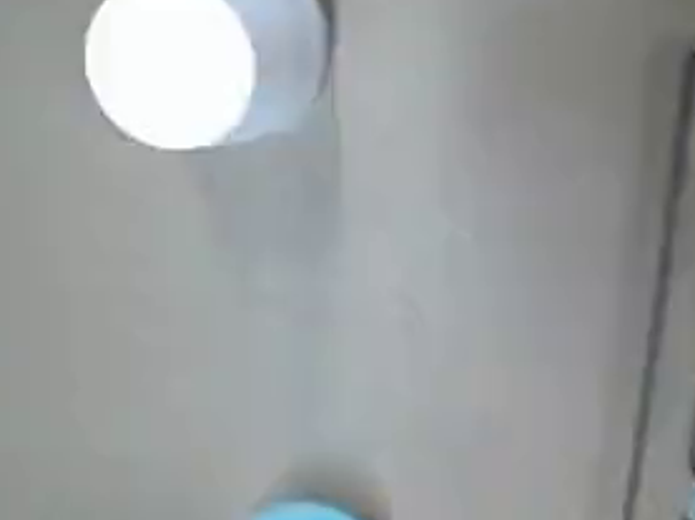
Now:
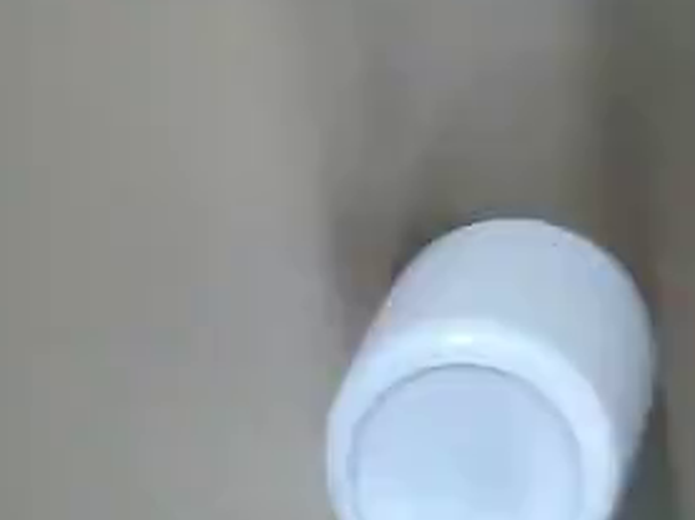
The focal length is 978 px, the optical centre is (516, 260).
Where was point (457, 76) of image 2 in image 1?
out of view
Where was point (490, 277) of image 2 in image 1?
out of view
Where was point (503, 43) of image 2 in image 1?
out of view
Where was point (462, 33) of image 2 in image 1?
out of view
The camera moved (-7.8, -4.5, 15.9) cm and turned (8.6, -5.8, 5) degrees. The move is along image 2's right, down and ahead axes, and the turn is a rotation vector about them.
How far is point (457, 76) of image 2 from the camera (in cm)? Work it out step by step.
Same point in image 1: out of view, so can't triangulate
Estimated depth ≈ 25.7 cm
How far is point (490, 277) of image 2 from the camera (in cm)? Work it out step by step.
Same point in image 1: out of view, so can't triangulate
Estimated depth ≈ 20.9 cm
